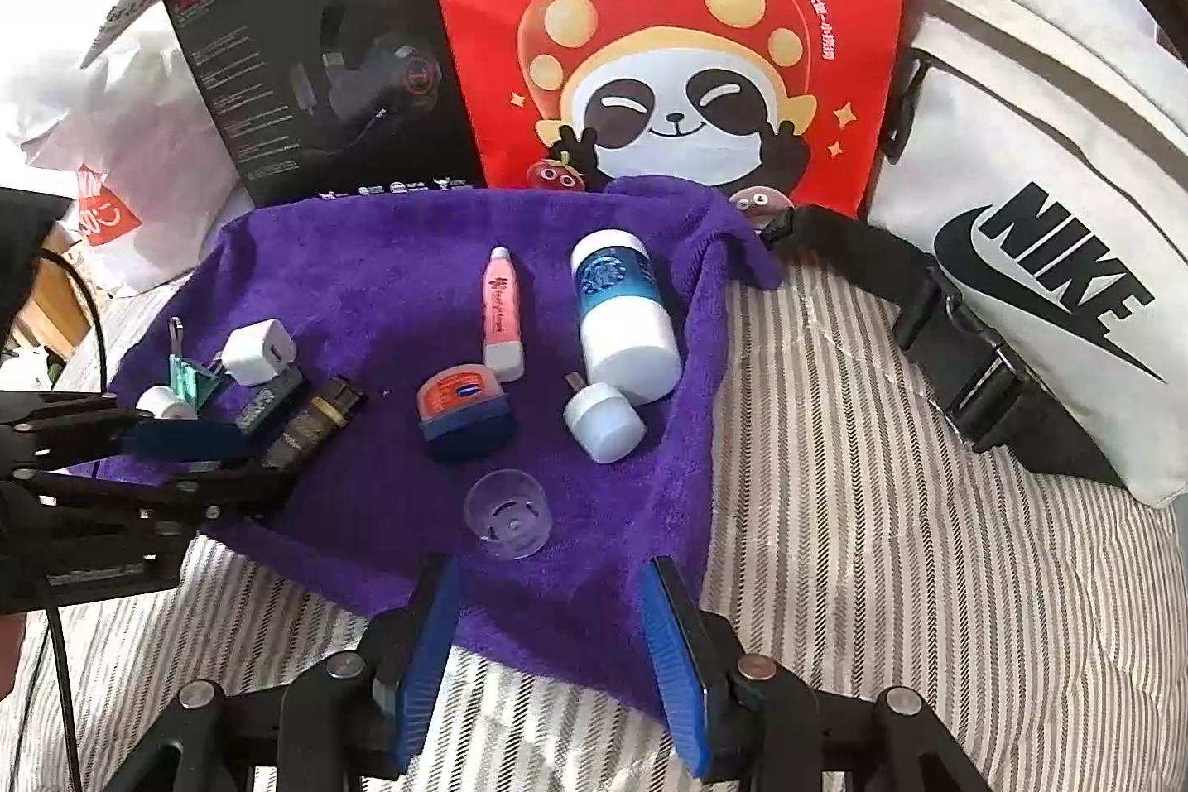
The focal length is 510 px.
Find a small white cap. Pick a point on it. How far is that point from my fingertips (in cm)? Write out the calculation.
Where the fingertips would meet: pixel (555, 580), depth ≈ 12.9 cm
Small white cap: pixel (603, 419), depth ≈ 17.7 cm
Forward = object depth - fingertip depth = 17.7 - 12.9 = 4.8 cm
Right of the fingertips ≈ 1.7 cm
Down from the fingertips ≈ -4.4 cm
Total distance = √(forward² + right² + down²) = √(4.8² + 1.7² + (-4.4)²) = 6.7 cm
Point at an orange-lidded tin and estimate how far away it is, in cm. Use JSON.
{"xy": [466, 415], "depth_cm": 18.7}
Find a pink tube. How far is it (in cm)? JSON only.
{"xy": [504, 311], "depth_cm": 22.6}
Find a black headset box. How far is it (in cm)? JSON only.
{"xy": [325, 60], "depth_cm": 22.8}
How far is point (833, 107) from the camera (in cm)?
18.6
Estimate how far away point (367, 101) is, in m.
0.253
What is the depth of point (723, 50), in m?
0.178
